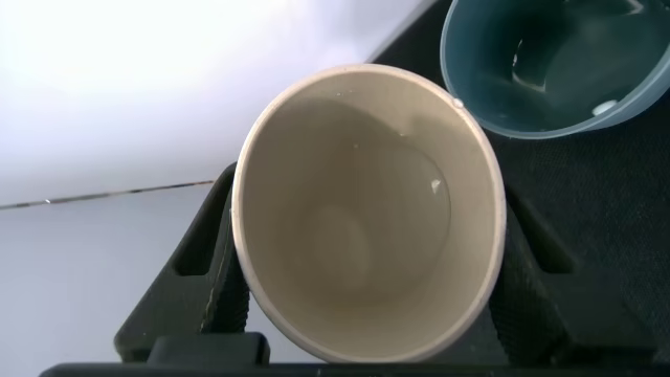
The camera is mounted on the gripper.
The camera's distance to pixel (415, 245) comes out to 12.0 centimeters.
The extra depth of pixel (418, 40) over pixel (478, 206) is 16.8 centimeters.
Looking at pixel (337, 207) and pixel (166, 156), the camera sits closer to pixel (337, 207).
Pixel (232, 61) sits 25.0 centimeters from the camera.
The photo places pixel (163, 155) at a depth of 31.6 centimeters.
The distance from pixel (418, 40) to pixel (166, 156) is 24.4 centimeters.
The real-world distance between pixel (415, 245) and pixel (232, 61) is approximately 20.1 centimeters.
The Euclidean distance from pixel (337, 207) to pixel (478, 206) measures 5.5 centimeters.
